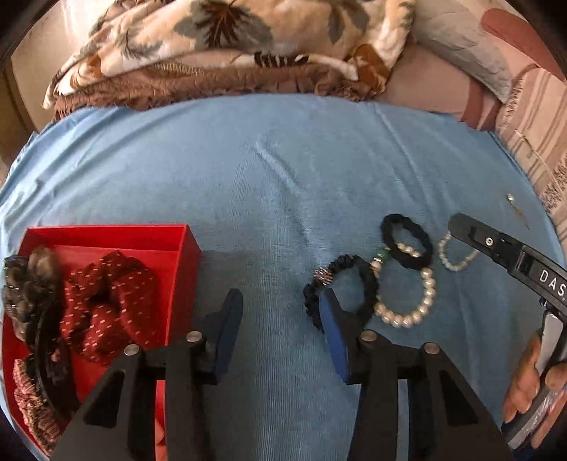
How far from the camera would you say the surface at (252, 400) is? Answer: I'd say 10.9 cm.
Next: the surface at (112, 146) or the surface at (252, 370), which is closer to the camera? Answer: The surface at (252, 370) is closer.
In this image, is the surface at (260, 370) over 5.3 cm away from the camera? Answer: Yes.
